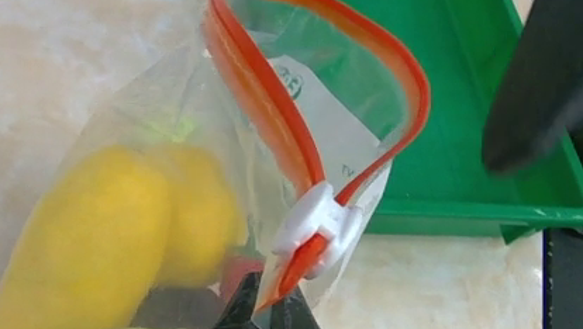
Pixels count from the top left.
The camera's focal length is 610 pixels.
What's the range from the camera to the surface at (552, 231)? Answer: 52.0 centimeters
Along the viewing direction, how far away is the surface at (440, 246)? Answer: 47.0 centimeters
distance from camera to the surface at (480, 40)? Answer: 58.5 centimeters
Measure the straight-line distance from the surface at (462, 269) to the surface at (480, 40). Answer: 23.4 centimeters
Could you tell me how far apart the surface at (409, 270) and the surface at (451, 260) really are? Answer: 4.1 centimeters
